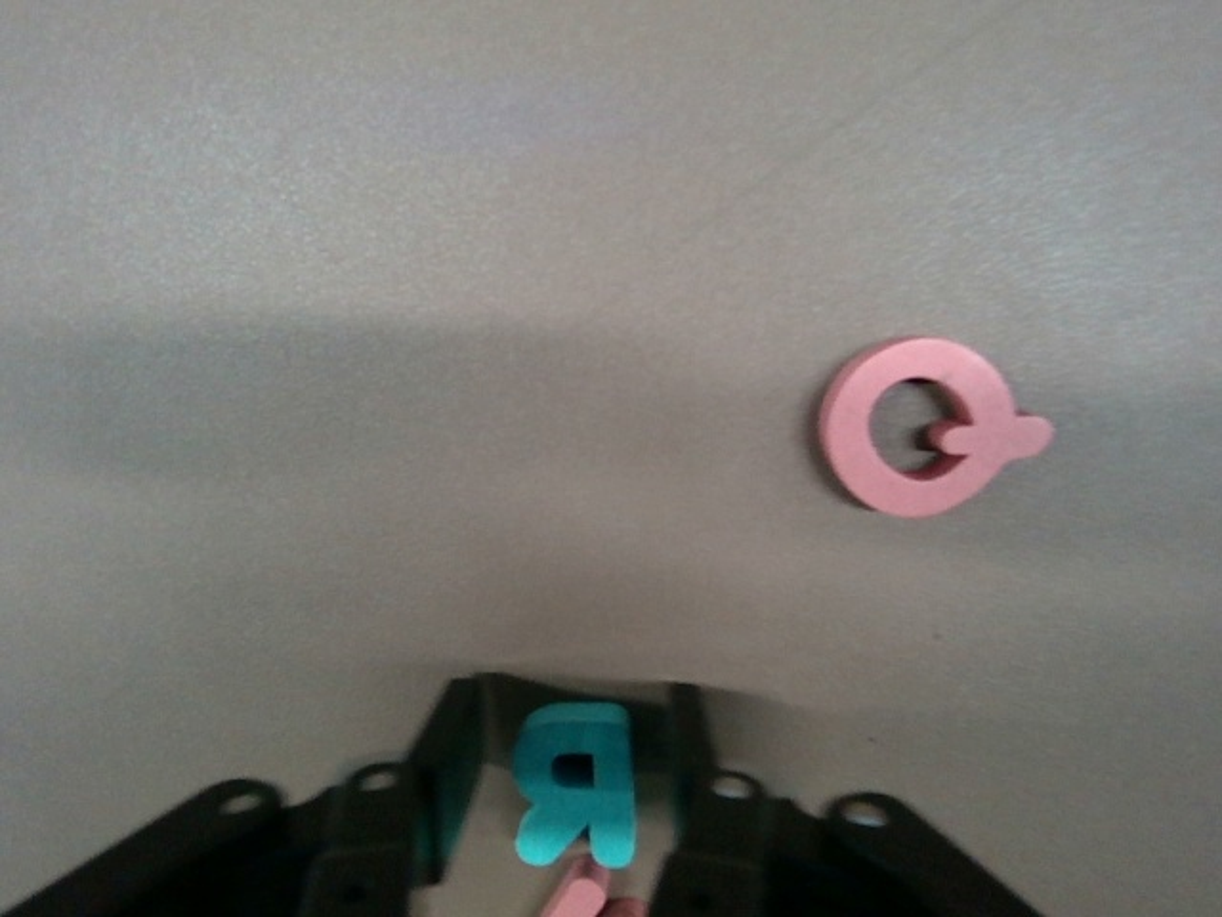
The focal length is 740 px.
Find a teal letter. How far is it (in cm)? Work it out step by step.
Position in the image: (569, 755)
Opposite edges: (574, 703), (574, 839)
Size in pixels = 839 − 703 = 136 px
True size ≈ 2.7 cm
Depth = focal length × true size / size in pixels = 740 × 2.7 / 136 = 14.7 cm
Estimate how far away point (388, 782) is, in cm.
11.8
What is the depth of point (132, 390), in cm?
15.3
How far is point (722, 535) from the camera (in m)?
0.15
